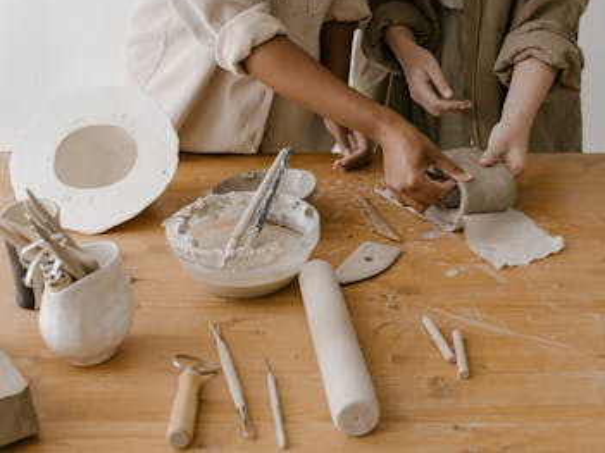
- Camera distance of the bowl of clay slip at (250, 255)? Tell me briefly.
- 1.66 metres, roughly.
- Let's figure out how wide the bowl of clay slip at (250, 255) is. Tell me briefly.
- 0.20 metres, roughly.
